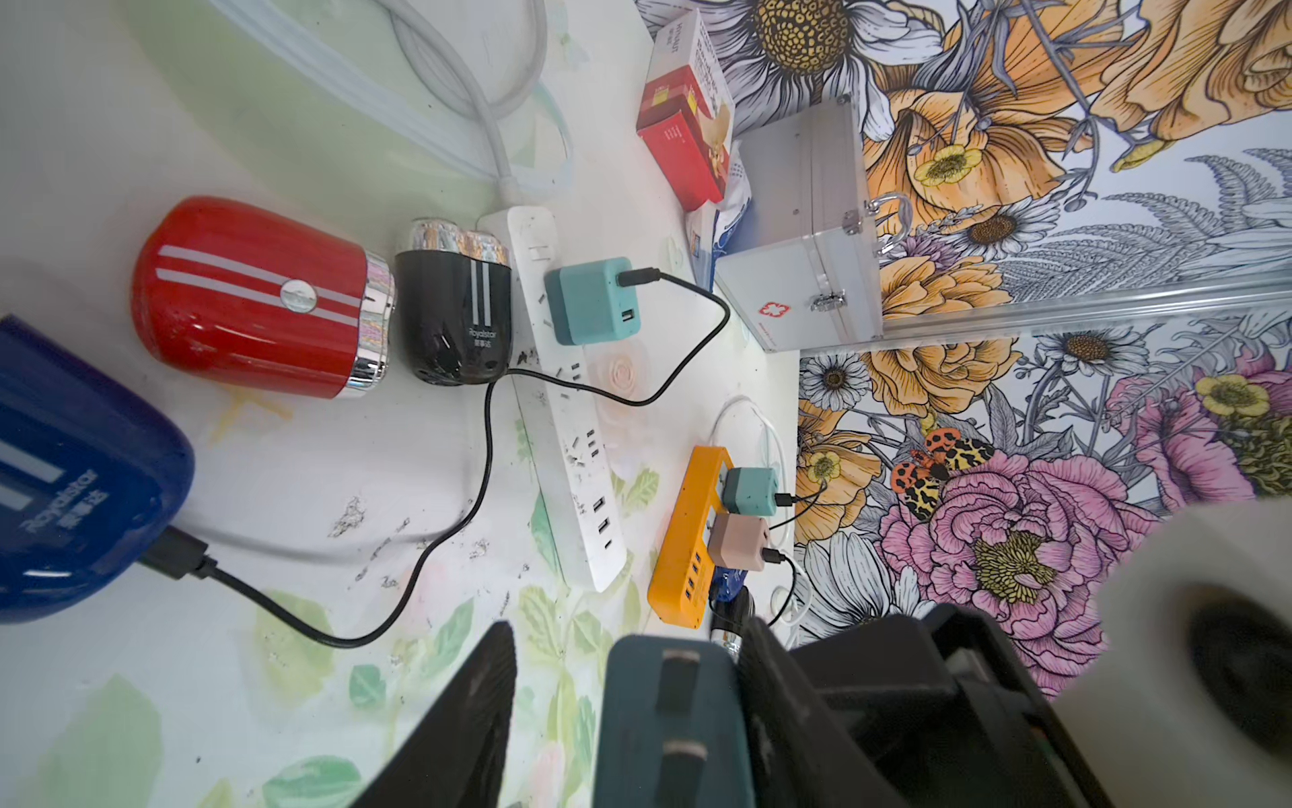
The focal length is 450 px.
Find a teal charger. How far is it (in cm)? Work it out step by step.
Location: (587, 301)
Opposite edges: (549, 311), (636, 295)
Span in pixels = sqrt((636 - 549)^2 + (311 - 295)^2) = 88 px
Real span ≈ 5.0 cm
Depth = focal length * real span / span in pixels = 450 * 5.0 / 88 = 25.6 cm
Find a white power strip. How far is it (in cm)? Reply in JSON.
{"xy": [566, 419], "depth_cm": 27.0}
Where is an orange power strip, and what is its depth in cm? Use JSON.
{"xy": [682, 539], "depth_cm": 40.5}
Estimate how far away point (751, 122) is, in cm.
54.7
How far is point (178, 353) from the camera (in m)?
0.135
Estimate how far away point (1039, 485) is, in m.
0.679
